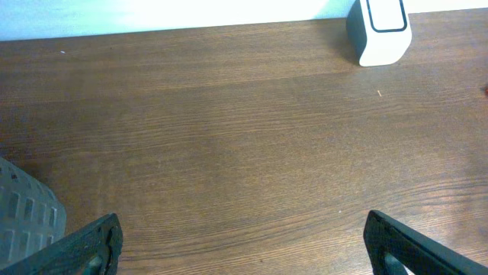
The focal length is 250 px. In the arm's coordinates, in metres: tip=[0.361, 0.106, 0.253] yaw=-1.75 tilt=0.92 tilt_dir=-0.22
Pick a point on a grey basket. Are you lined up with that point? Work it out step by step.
Grey basket: pixel (33, 212)
Spot straight below the gripper: (233, 250)
Error right in the picture ≈ -0.214 m
Error up in the picture ≈ 0.030 m
Picture right, in the arm's axes = (cos(yaw), sin(yaw)) = (cos(-1.75), sin(-1.75)) = (-0.178, -0.984)
Picture up, in the arm's axes = (-sin(yaw), cos(yaw)) = (0.984, -0.178)
Move = error right × picture right + error up × picture up = -0.214 × (-0.178, -0.984) + 0.030 × (0.984, -0.178) = (0.068, 0.205) m
Goal = tip + move = (0.361, 0.106) + (0.068, 0.205) = (0.429, 0.311) m
Distance to move = √(0.068² + 0.205²) = 0.216 m
Lined up (within 0.02 m)? 0.216 ≥ 0.02, so no
